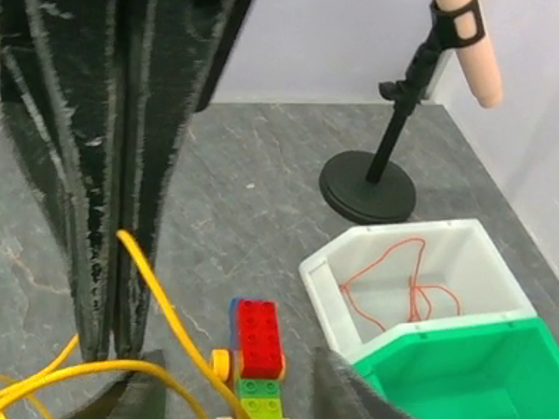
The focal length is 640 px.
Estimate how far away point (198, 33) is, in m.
0.131
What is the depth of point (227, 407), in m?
0.538
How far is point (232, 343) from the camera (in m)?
0.546
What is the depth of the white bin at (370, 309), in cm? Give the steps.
Actual size ≈ 18.7 cm
Edges: (314, 305), (500, 257)
Size in the image = sqrt((500 - 314)^2 + (305 - 257)^2) = 192 px
Depth = focal length * actual size / size in the image = 640 * 18.7 / 192 = 62.3 cm
